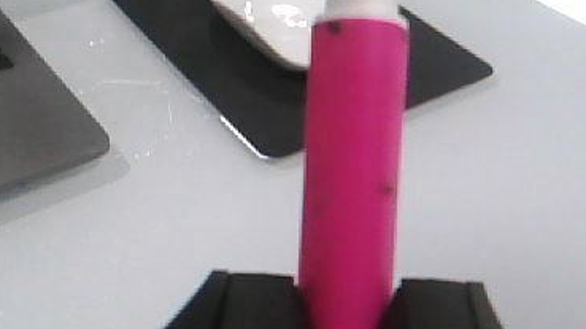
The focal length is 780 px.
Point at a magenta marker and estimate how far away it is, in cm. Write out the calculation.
Pixel: (362, 35)
Endpoints: (299, 278), (392, 284)
Span in pixels = √((392 - 299)² + (284 - 278)²) = 93 px
Physical span ≈ 1.3 cm
Distance = focal length × physical span / span in pixels = 780 × 1.3 / 93 = 10.9 cm
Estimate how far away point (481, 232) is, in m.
0.366
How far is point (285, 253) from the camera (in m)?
0.348
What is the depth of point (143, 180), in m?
0.381
